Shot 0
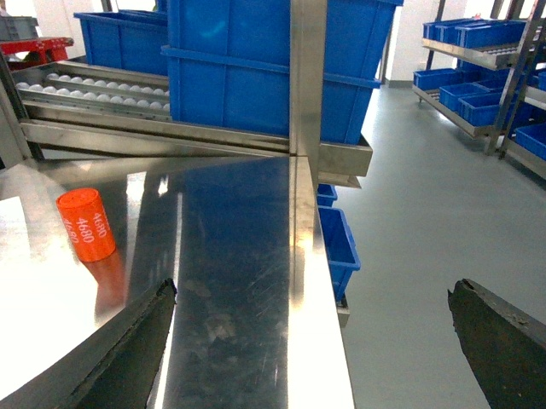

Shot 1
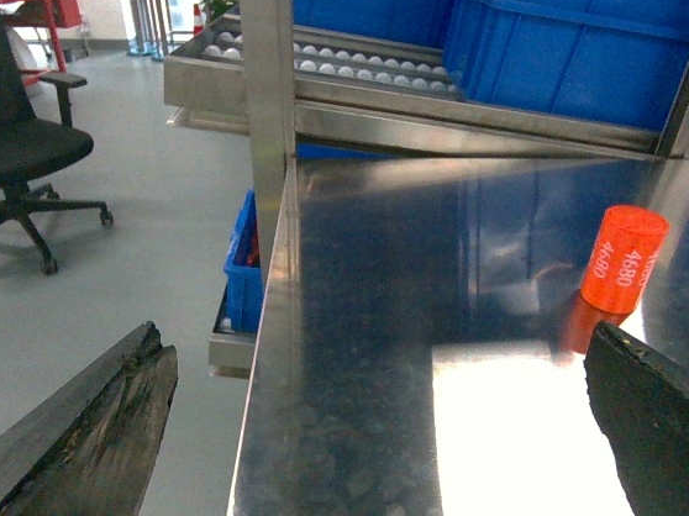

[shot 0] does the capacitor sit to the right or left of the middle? Left
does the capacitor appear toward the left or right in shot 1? Right
